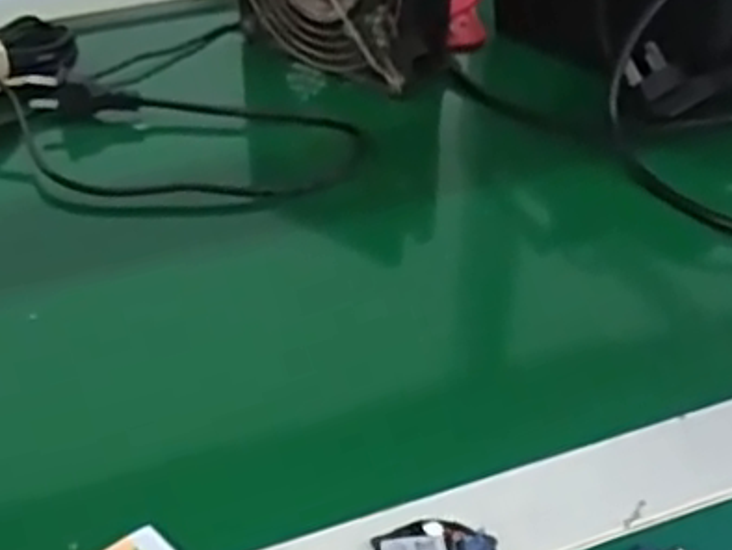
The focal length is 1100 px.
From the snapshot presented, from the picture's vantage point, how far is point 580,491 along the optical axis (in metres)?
0.397

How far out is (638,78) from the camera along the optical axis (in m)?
0.614

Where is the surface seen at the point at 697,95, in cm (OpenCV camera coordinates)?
(17.2, -9.2, 58.2)

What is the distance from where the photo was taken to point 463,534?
36.9 cm

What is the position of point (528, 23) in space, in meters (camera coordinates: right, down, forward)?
(0.096, -0.148, 0.668)

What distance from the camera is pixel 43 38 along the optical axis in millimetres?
626

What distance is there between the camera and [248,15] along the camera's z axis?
65.9 centimetres

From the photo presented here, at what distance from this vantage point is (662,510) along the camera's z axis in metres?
0.387

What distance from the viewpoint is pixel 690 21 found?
59.3 centimetres

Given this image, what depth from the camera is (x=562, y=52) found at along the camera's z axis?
656mm

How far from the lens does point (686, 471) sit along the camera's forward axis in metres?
0.402
